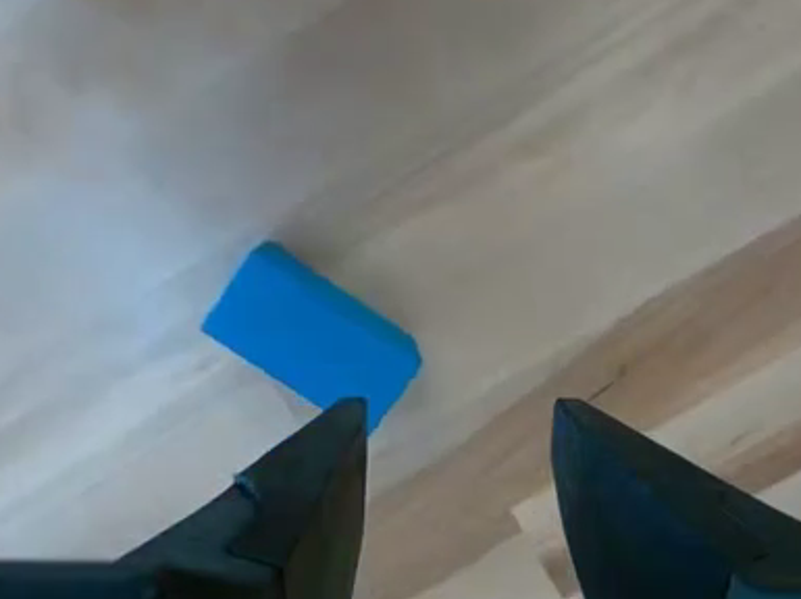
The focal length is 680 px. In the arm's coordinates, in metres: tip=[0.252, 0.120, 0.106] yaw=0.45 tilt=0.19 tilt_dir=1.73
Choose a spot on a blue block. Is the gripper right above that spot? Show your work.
Blue block: at (311, 333)
Going straight down, the gripper lands at: (422, 315)
Offset right in the picture ≈ -0.034 m
Offset up in the picture ≈ 0.000 m
Picture right, in the arm's axes = (cos(yaw), sin(yaw)) = (cos(0.45), sin(0.45)) = (0.900, 0.435)
Picture up, in the arm's axes = (-sin(yaw), cos(yaw)) = (-0.435, 0.900)
Move = offset right × picture right + offset up × picture up = -0.034 × (0.900, 0.435) + 0.000 × (-0.435, 0.900) = (-0.031, -0.015) m
Target = tip + move = (0.252, 0.120) + (-0.031, -0.015) = (0.221, 0.105) m
Length of the move = √((-0.031)² + (-0.015)²) = 0.034 m
Lined up (within 0.02 m)? 0.034 ≥ 0.02, so no
